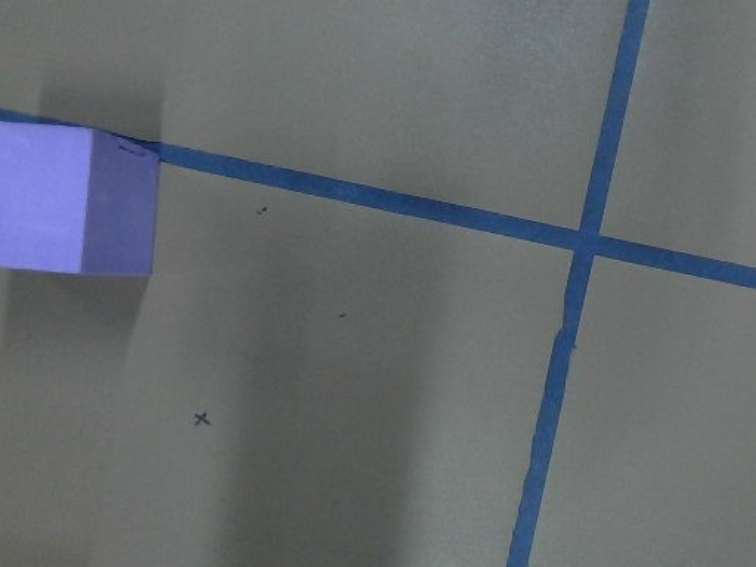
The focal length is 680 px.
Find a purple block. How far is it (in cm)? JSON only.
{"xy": [77, 189], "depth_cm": 27.6}
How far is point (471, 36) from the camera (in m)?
0.335
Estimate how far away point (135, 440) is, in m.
0.335
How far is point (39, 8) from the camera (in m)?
0.337
